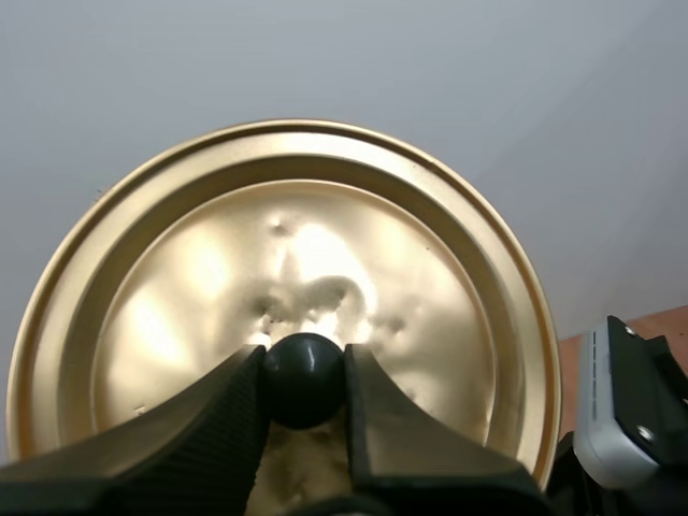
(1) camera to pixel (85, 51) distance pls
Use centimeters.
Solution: ~32.4 centimeters
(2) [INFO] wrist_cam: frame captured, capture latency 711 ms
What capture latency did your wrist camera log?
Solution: The logged capture latency was 711 ms.
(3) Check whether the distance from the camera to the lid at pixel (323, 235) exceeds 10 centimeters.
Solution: yes
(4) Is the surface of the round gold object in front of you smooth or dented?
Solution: Dented
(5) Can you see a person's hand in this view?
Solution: No
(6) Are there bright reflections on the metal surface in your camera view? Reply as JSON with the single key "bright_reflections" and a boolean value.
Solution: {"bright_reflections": true}
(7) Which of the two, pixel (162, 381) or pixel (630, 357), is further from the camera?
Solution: pixel (630, 357)
